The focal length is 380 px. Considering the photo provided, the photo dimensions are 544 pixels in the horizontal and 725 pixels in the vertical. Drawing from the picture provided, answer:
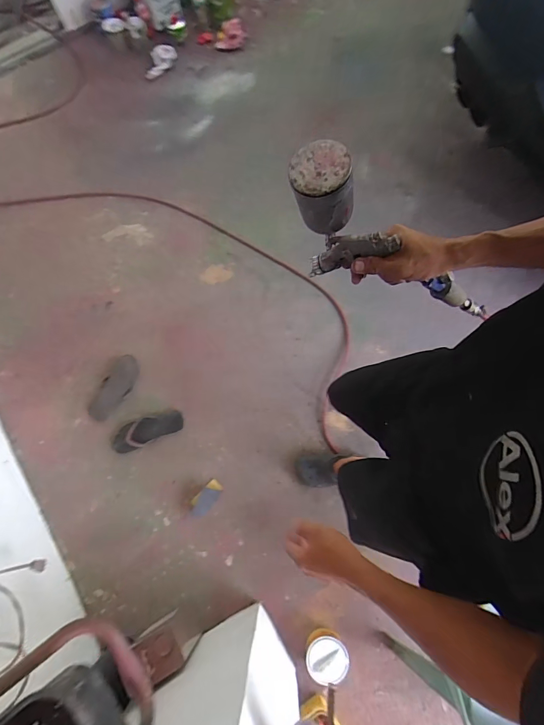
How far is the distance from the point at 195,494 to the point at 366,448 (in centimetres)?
64.5

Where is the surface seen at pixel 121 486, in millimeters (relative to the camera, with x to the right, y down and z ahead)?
(-546, 451, 1388)

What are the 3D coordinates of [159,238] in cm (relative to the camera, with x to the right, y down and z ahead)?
(-50.5, -55.9, 172.1)

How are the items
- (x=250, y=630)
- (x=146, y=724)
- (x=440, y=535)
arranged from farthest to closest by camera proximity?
(x=250, y=630) > (x=440, y=535) > (x=146, y=724)

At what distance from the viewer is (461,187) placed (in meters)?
1.791

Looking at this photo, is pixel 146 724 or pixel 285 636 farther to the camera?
pixel 285 636

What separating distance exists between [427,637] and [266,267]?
1.440m

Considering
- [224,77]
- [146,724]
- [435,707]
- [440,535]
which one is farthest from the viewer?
[224,77]

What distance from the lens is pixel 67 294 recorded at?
162.8 centimetres

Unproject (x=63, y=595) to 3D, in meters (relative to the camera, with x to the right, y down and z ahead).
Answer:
(-0.685, 0.764, 1.256)

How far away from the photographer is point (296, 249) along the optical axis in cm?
158.1

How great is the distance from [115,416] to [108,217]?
3.049 ft

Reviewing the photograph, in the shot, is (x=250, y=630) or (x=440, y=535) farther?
(x=250, y=630)

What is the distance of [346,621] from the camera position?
129.8 cm

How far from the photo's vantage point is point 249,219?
165.0 centimetres

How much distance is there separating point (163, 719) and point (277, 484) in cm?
71.1

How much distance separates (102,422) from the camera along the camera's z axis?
4.777ft

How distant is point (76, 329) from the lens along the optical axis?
157.2cm

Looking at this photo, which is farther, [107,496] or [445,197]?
[445,197]

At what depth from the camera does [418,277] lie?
1.817 ft

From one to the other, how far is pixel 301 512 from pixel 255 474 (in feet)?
0.705

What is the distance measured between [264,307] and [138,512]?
0.918m

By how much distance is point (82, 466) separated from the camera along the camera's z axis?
4.638 feet
